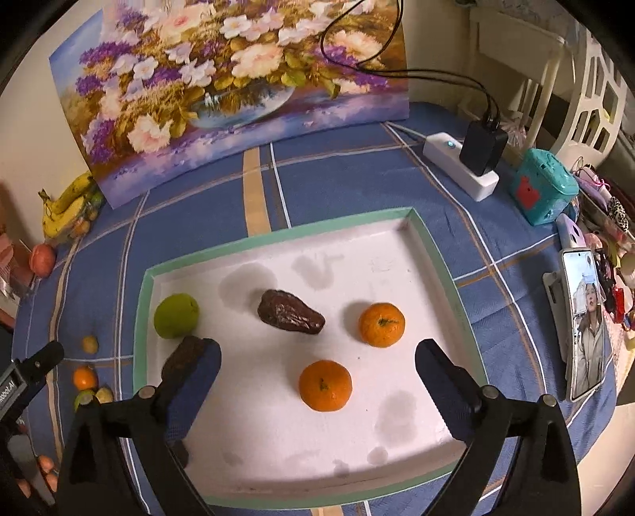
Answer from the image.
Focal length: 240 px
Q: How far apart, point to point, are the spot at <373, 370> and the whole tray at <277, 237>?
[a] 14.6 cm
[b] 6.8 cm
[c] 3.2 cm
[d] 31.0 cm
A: [a] 14.6 cm
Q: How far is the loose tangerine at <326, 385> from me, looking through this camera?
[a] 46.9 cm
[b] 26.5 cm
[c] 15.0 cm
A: [c] 15.0 cm
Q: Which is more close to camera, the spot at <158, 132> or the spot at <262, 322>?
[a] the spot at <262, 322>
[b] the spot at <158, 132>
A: [a] the spot at <262, 322>
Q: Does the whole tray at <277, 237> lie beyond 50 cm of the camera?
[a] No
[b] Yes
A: [a] No
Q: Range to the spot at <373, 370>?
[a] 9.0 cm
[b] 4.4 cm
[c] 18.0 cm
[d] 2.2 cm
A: [c] 18.0 cm
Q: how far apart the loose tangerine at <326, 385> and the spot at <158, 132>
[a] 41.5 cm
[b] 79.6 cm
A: [a] 41.5 cm
